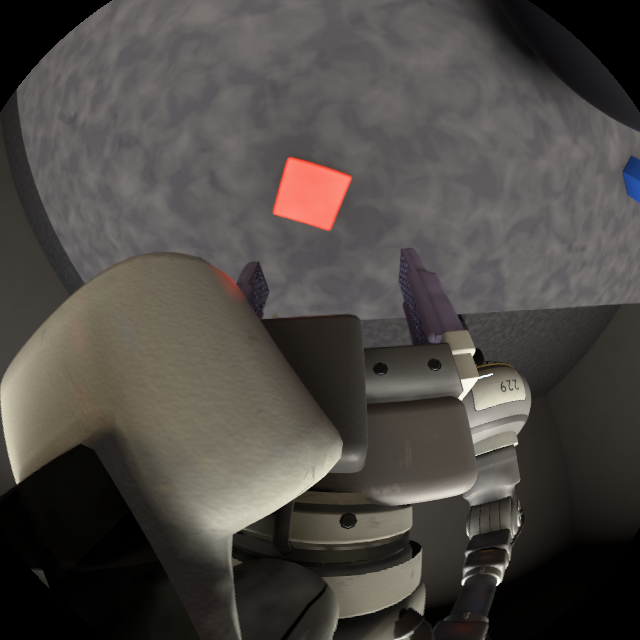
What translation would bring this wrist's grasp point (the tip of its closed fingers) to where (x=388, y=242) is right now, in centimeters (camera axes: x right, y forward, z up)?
(7.6, 10.4, 5.9)

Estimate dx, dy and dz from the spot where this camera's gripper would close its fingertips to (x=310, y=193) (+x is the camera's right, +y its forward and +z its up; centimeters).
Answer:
(-1.7, 6.1, 9.8)

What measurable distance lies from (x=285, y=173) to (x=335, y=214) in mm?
70

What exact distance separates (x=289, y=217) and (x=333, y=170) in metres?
0.072

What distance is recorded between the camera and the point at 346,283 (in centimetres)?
30.8

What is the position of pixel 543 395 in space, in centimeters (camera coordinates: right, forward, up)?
(386.3, 247.4, -130.5)

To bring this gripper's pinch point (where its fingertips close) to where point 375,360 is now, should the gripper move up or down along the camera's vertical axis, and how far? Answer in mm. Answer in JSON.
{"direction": "down", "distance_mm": 47}

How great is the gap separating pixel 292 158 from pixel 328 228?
0.290 feet

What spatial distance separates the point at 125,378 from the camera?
1.5 centimetres

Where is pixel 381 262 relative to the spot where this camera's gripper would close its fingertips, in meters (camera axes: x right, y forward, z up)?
(0.071, 0.125, 0.039)

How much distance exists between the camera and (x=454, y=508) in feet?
6.097

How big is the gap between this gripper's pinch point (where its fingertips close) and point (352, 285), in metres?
0.160

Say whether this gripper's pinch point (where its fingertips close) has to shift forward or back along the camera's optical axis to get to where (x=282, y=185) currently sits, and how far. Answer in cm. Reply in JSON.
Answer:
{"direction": "forward", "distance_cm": 5.6}

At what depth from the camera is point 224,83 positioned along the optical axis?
0.127 metres

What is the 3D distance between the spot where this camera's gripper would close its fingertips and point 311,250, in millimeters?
132

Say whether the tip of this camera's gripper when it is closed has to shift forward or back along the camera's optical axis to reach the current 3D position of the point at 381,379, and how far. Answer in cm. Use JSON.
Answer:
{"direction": "back", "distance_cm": 8.9}

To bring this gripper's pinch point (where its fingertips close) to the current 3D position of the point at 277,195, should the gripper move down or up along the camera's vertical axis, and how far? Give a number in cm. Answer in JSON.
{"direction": "up", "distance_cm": 9.9}

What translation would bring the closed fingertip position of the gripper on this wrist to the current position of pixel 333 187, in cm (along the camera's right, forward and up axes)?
(0.7, 5.5, 10.2)

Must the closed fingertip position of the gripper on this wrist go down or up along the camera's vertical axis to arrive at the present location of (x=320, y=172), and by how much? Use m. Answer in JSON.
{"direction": "up", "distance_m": 0.114}

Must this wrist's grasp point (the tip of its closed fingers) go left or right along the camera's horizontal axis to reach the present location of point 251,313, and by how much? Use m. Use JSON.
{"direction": "left", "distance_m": 0.017}
